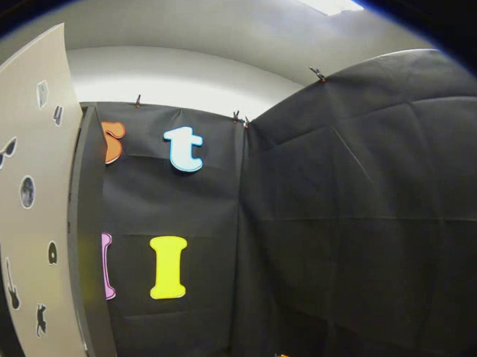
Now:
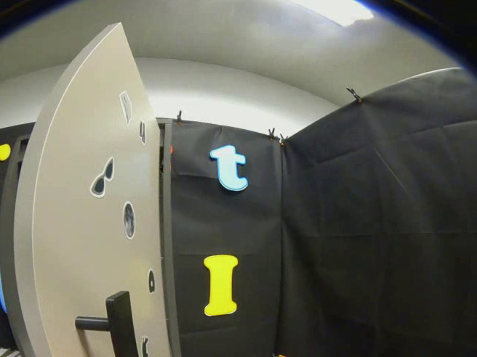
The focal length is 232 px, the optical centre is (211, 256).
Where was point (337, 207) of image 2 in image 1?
[291, 190]
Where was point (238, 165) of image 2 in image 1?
[194, 146]
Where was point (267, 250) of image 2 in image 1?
[221, 234]
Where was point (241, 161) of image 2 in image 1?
[198, 142]
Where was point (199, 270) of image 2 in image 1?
[145, 251]
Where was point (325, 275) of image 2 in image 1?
[277, 261]
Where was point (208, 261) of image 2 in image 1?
[154, 242]
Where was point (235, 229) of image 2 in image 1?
[186, 211]
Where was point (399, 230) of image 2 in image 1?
[356, 214]
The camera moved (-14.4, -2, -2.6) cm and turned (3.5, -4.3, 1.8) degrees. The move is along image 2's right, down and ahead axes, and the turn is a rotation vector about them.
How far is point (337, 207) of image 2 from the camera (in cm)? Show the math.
Same point in image 1: (291, 190)
Lens distortion: too large to triangulate
Depth by eye ≈ 77.2 cm
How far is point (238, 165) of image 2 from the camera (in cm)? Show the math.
Same point in image 1: (194, 146)
Lens distortion: too large to triangulate
Depth by eye ≈ 100.6 cm
